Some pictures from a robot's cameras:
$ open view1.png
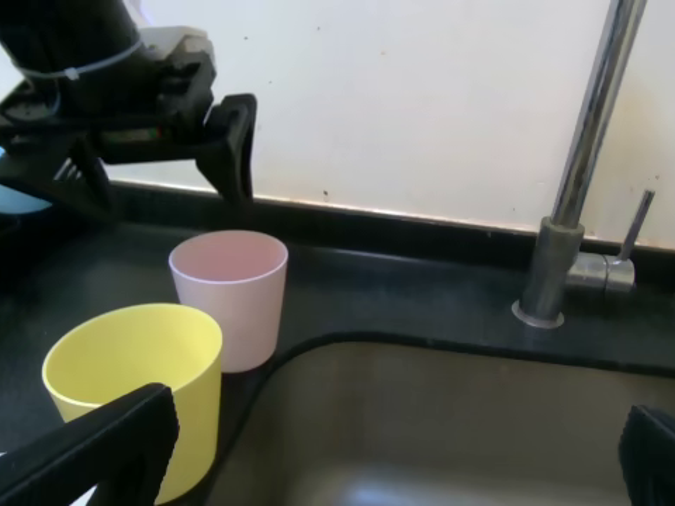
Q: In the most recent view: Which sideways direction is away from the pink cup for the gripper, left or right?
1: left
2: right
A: 2
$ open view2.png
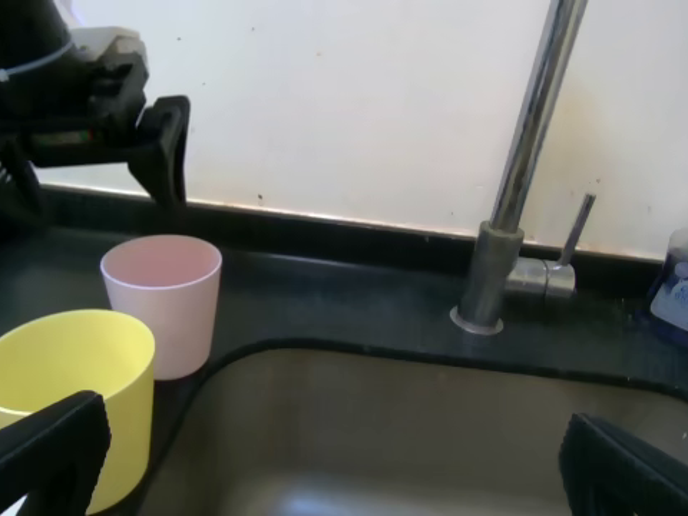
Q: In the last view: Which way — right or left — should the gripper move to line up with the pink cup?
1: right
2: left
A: 2
